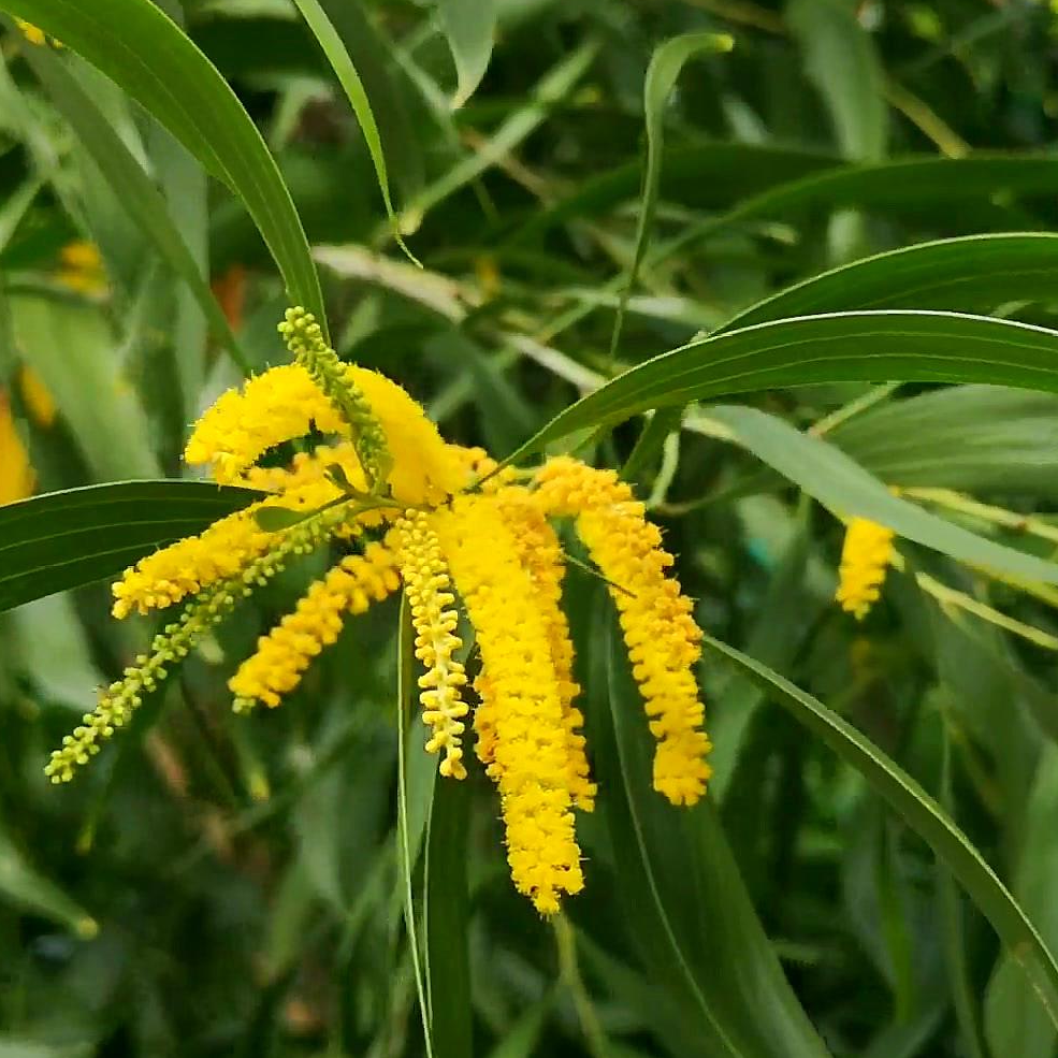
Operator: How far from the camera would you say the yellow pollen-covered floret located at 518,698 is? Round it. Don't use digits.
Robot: twenty-seven centimetres
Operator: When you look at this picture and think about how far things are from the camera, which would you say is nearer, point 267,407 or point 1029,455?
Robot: point 267,407
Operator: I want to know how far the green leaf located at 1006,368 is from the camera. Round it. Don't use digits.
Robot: twenty-seven centimetres
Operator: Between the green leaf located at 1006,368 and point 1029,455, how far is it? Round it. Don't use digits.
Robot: eleven centimetres
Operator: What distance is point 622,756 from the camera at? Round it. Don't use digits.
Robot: thirty-nine centimetres
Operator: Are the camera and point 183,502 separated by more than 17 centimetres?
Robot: yes
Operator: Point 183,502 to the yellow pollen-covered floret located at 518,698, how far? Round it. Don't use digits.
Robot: seven centimetres
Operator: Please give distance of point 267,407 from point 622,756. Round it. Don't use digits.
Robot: fourteen centimetres
